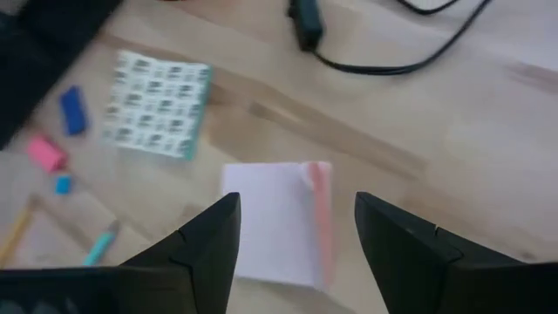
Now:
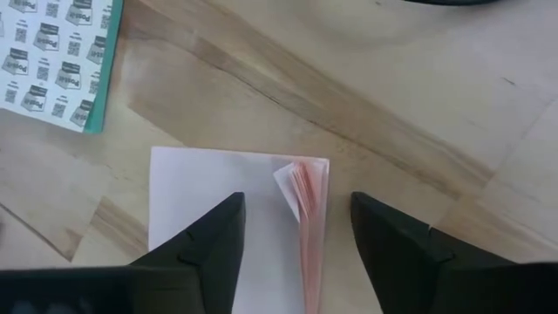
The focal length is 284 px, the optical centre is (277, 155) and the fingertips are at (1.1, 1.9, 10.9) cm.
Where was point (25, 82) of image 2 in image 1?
[149, 133]
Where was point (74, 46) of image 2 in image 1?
[180, 111]
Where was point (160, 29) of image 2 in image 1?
[229, 99]
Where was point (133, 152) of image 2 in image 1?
[211, 170]
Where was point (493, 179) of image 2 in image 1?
[428, 166]
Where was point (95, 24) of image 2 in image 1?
[193, 98]
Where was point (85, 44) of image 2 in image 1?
[186, 109]
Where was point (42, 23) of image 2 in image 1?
[162, 100]
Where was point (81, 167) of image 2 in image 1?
[179, 182]
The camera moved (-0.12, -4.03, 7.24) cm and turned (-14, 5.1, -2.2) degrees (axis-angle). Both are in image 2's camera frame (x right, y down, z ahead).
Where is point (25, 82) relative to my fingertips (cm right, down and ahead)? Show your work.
Same point in image 1: (149, 133)
Lens distortion: small
Corrected for the turn = (149, 133) rotated by (14, -5.1, 2.2) degrees = (111, 51)
Parallax in x = 111 − 25 = 86 px
Pixels from centre = 111 − 277 = -166 px
Depth = (focal length × move right − pixels from centre × move ahead) ÷ parallax = (284 × (-0.12) − (-166) × 7.24) ÷ 86 = (-34.08 − (-1201.84)) ÷ 86 = 1167.76 ÷ 86 = 13.6 cm
Right of the camera = (x − centre x) × depth ÷ focal length = (25 − 277) × 13.6 ÷ 284 = -12.1 cm
Down from the camera = (y − centre y) × depth ÷ focal length = (82 − 155) × 13.6 ÷ 284 = -3.5 cm
Offset = (right, down, depth) − fingertips = (-12.1, -3.5, 13.6) − (1.1, 1.9, 10.9) = (-13.2, -5.4, 2.7) cm
Between the fingers? no
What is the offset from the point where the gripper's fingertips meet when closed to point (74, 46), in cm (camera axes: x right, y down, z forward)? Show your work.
Same point in image 1: (180, 111)
Lens distortion: small
Corrected for the turn = (180, 111) rotated by (14, -5.1, 2.2) degrees = (145, 28)
Parallax in x = 145 − 74 = 71 px
Pixels from centre = 145 − 277 = -132 px
Depth = (focal length × move right − pixels from centre × move ahead) ÷ parallax = (284 × (-0.12) − (-132) × 7.24) ÷ 71 = (-34.08 − (-955.68)) ÷ 71 = 921.6 ÷ 71 = 13.0 cm
Right of the camera = (x − centre x) × depth ÷ focal length = (74 − 277) × 13.0 ÷ 284 = -9.3 cm
Down from the camera = (y − centre y) × depth ÷ focal length = (46 − 155) × 13.0 ÷ 284 = -5.0 cm
Offset = (right, down, depth) − fingertips = (-9.3, -5.0, 13.0) − (1.1, 1.9, 10.9) = (-10.4, -6.9, 2.1) cm
Between the fingers? no
